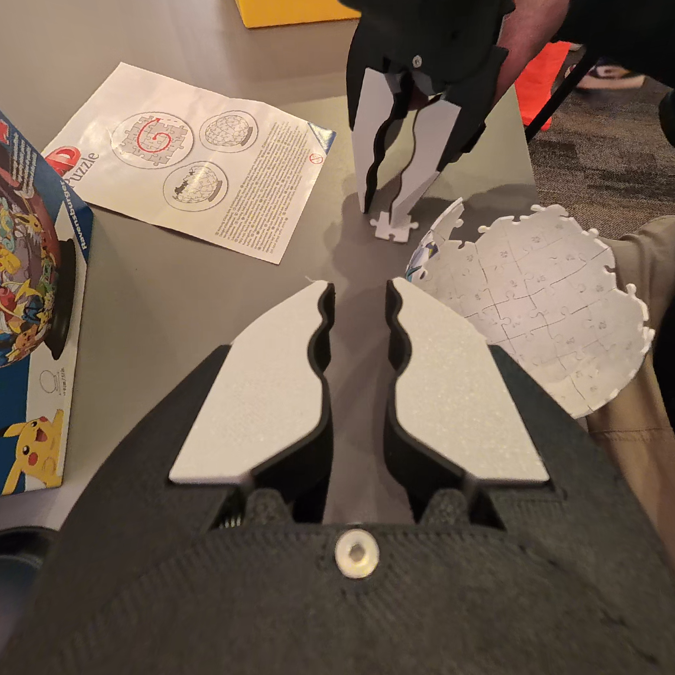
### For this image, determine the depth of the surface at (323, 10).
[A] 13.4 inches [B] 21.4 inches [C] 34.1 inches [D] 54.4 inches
A

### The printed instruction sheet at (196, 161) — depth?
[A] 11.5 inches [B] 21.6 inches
A

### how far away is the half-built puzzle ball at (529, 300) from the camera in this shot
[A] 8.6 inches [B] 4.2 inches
A

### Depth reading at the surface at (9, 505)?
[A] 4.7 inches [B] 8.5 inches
B

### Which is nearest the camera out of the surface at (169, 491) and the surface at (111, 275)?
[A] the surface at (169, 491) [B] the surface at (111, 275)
A

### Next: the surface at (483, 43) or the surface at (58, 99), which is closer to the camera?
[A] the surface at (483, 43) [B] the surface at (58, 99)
A

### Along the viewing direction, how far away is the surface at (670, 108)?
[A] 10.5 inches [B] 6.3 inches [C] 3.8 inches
A

